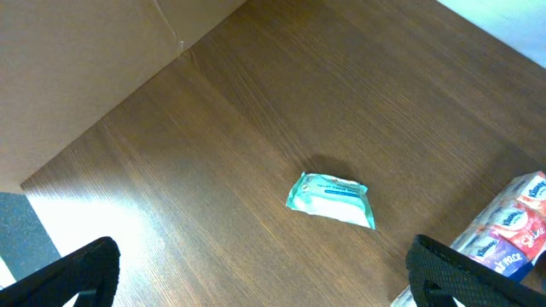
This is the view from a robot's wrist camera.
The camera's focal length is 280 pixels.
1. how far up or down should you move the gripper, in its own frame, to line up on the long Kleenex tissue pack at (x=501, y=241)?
down 17.5 cm
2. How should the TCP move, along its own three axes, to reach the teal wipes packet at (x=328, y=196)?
right 7.8 cm, down 15.3 cm, forward 25.4 cm
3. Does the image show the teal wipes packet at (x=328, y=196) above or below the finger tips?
above
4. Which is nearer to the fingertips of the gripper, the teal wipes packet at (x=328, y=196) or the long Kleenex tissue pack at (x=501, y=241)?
the teal wipes packet
